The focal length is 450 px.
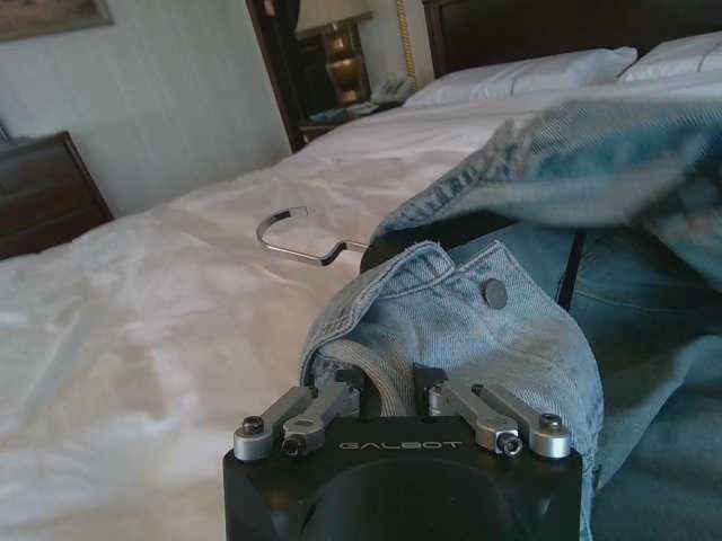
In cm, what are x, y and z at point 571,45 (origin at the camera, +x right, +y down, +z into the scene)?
(83.1, -92.1, 175.8)

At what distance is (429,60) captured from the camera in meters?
2.32

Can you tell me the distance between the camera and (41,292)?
3.056 ft

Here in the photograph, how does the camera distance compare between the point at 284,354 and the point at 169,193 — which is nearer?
the point at 284,354

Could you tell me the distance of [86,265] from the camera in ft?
3.42

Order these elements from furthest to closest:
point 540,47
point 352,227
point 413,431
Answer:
point 540,47
point 352,227
point 413,431

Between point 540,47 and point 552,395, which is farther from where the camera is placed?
point 540,47

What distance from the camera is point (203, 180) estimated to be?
133.24 inches

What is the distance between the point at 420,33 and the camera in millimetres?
2285

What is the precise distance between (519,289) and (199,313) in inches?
21.49

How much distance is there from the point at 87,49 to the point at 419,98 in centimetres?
225.4

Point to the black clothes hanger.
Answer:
(389, 241)

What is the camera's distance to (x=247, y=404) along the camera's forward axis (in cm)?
47.5

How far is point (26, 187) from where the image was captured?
7.732 ft

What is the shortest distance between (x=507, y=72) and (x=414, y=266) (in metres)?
1.77

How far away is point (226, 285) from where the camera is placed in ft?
2.41

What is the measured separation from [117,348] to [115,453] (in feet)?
0.80

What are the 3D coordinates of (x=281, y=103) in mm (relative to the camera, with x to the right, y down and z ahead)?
(-656, -1397, 3573)
